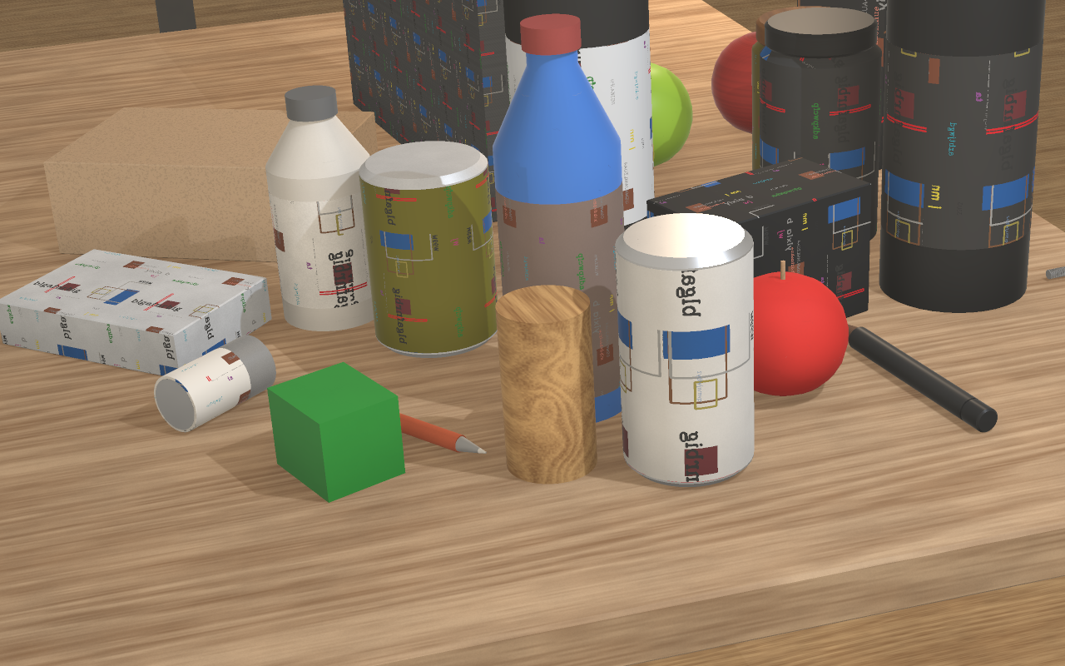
Operator: camera distance: the point at (267, 4) less than the box at pixel (133, 311)? (yes/no)
Robot: no
Operator: I need to know which of the bottle at pixel (319, 216) and the cylinder at pixel (547, 383) is farther from the camera. Tell me briefly.
Robot: My answer is the bottle.
Operator: Camera-to-point at (591, 230) range? Tell me briefly.
Robot: Estimated at 35in.
Operator: Guess how far the point at (952, 451) is from the lens. Tell me briefly.
Robot: It's roughly 34in from the lens.
Operator: Taking depth into account, what's the distance between the cylinder at pixel (547, 383) and the bottle at pixel (319, 216)? Tell me briefly.
Robot: Best guess: 9in.
Operator: From the camera, how far is the point at (841, 191)? Tell me briefly.
Robot: Close to 39in.
Operator: If I'm looking through this camera, how far away is the point at (146, 29)? Tell me briefly.
Robot: Looks like 188in.
